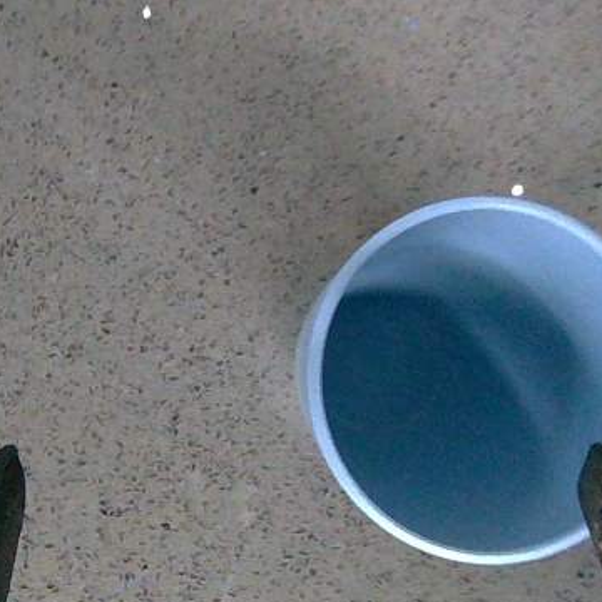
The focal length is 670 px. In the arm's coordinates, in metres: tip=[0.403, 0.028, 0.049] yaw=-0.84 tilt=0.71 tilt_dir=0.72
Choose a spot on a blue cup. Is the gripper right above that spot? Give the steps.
Blue cup: at (487, 343)
Where the gripper would land: (245, 460)
Gap right in the image ≈ 0.078 m
Gap up in the image ≈ 0.039 m
Image right, in the arm's axes = (cos(yaw), sin(yaw)) = (cos(-0.84), sin(-0.84)) = (0.667, -0.745)
Image up, in the arm's axes = (-sin(yaw), cos(yaw)) = (0.745, 0.667)
Move = gap right * image right + gap up * image up = 0.078 * (0.667, -0.745) + 0.039 * (0.745, 0.667) = (0.081, -0.032) m
New position = tip + move = (0.403, 0.028) + (0.081, -0.032) = (0.484, -0.004) m
Distance to move = sqrt(0.081^2 + (-0.032)^2) = 0.087 m
Lined up (within 0.02 m)? 0.087 >= 0.02, so no
